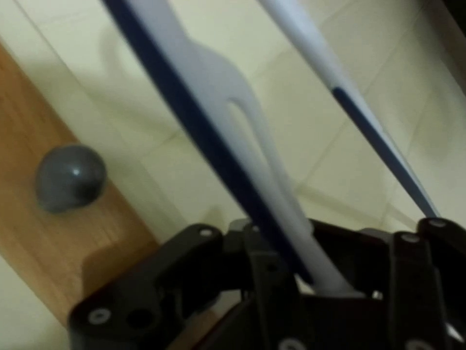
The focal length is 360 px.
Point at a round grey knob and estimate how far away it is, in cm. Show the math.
Position in the image: (72, 166)
Endpoints: (36, 184), (106, 170)
Span in the image = √((106 - 36)² + (184 - 170)²) = 71 px
Physical span ≈ 2.1 cm
Distance from the camera = focal length × physical span / span in the image = 360 × 2.1 / 71 = 10.6 cm
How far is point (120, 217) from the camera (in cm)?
13.6
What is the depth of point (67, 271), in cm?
12.1
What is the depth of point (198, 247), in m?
0.118
